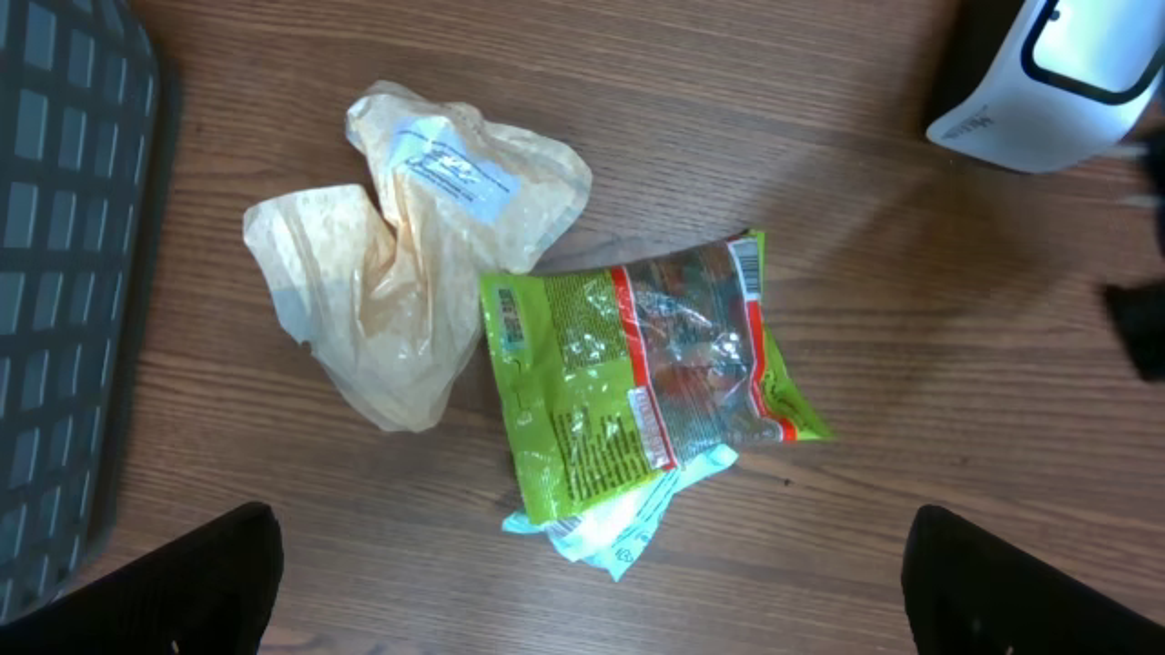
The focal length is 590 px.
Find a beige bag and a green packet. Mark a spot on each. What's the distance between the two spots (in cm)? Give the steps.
Beige bag: at (483, 184), depth ≈ 31.5 cm
Green packet: at (641, 373), depth ≈ 34.1 cm
Gap in the image plane ≈ 13.4 cm
Depth gap = 34.1 − 31.5 = 2.6 cm
Total distance = √(gap in the image plane² + depth gap²) = √(13.4² + 2.6²) = 13.6 cm
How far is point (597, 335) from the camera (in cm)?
34.0
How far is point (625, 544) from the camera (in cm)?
34.3
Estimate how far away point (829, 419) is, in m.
0.39
